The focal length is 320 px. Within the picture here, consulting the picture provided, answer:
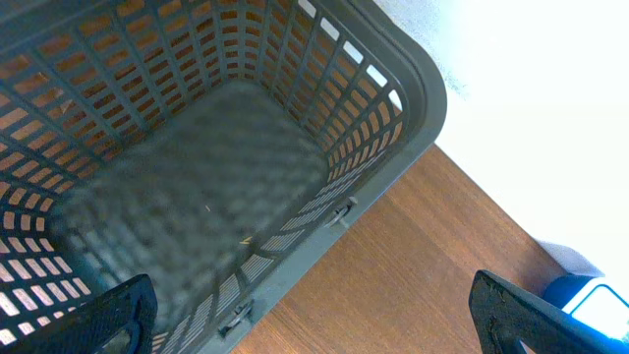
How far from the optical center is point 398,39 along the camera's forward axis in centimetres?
29.3

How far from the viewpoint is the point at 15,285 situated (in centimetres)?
29.7

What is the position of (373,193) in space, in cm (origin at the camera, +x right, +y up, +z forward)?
(4.4, -1.2, 24.4)

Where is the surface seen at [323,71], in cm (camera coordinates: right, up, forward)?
(0.9, 12.6, 37.9)

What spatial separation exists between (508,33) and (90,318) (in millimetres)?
473

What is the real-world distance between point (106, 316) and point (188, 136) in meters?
0.44

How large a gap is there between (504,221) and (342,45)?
18.57 inches

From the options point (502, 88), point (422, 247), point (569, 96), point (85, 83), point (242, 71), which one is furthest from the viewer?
point (422, 247)

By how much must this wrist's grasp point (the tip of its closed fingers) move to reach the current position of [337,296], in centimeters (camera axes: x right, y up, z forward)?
(3.5, -15.1, 40.1)

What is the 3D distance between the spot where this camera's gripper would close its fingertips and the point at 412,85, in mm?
250

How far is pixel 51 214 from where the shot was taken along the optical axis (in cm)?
40.7

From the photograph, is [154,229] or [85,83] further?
[154,229]

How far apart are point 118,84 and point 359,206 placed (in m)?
0.30

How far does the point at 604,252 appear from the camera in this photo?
50.8cm

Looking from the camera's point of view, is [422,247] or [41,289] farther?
[422,247]

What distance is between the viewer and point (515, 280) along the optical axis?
564 millimetres

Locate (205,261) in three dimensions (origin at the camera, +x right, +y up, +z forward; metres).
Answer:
(-0.152, -0.116, 0.441)

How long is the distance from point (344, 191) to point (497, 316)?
0.20m

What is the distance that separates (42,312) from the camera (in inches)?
11.92

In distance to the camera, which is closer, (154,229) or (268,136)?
(154,229)

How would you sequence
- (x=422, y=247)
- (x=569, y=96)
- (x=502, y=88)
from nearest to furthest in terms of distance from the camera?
(x=569, y=96) < (x=502, y=88) < (x=422, y=247)

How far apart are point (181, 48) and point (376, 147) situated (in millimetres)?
260

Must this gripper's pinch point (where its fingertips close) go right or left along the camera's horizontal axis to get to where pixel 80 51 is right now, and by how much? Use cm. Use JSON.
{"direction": "left", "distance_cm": 21.9}

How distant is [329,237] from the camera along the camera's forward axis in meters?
0.23

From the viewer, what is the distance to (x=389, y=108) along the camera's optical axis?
33.1cm

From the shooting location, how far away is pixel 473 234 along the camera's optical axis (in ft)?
1.88

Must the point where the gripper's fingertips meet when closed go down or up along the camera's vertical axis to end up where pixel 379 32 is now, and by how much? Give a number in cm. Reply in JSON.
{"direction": "up", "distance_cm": 16.8}
